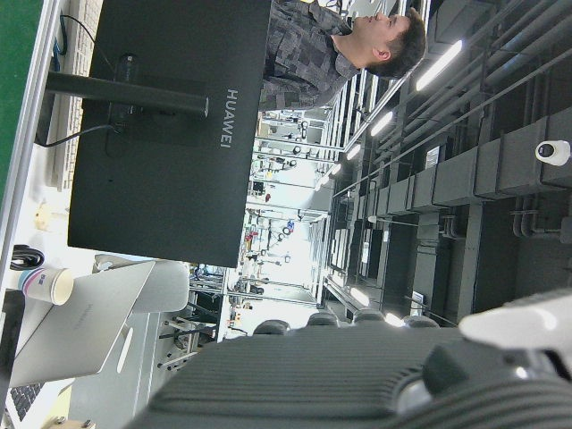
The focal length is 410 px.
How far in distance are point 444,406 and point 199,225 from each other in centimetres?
69.8

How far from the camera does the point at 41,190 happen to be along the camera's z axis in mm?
772

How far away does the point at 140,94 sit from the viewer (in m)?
0.673

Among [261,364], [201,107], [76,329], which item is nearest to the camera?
[261,364]

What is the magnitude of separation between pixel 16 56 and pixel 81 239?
50.1cm

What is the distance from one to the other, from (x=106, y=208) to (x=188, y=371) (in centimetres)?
71.4

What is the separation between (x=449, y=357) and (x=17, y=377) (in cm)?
90.3

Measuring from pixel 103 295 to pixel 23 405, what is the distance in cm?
26.2

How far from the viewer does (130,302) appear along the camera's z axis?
33.56 inches

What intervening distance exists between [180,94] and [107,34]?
0.199 meters

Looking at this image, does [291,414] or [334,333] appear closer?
[291,414]

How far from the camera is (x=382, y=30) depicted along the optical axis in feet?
4.290

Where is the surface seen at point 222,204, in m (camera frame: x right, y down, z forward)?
(-0.116, -0.024, 0.740)

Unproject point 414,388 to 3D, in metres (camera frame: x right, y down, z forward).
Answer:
(0.026, 0.035, 0.086)

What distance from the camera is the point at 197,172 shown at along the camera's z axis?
73.8 centimetres

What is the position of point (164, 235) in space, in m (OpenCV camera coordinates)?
(-0.220, 0.032, 0.745)

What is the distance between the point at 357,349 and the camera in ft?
0.338

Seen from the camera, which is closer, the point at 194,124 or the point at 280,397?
the point at 280,397

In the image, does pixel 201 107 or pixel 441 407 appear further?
pixel 201 107

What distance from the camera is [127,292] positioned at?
87.8cm

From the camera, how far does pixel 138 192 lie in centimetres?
74.0

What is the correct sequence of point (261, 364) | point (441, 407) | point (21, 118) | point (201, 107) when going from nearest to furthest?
point (441, 407) → point (261, 364) → point (21, 118) → point (201, 107)

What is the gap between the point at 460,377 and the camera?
7.6cm
